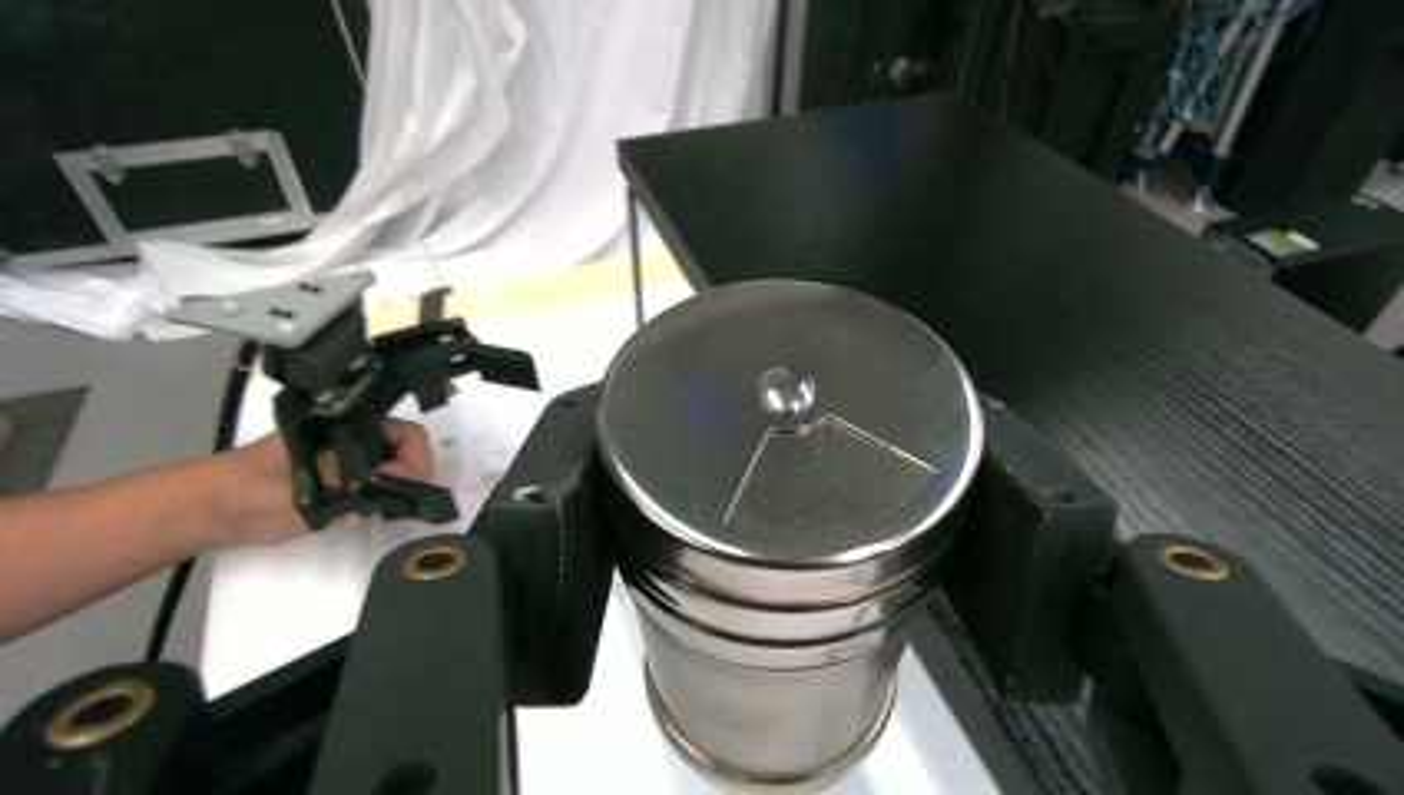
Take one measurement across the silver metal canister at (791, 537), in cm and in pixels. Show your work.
Physical size ≈ 3.6 cm
Endpoints: (611, 474), (930, 586)
Size in the image = sqrt((930 - 611)^2 + (586 - 474)^2) = 338 px
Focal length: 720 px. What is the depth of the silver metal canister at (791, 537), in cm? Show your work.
Distance = focal length * physical size / size in the image = 720 * 3.6 / 338 = 7.7 cm
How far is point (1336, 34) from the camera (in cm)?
174.9
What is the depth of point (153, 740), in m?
0.050
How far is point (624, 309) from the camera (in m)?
0.621
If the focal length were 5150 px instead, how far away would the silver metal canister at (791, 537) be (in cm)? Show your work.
Distance = focal length * physical size / size in the image = 5150 * 3.6 / 338 = 54.9 cm
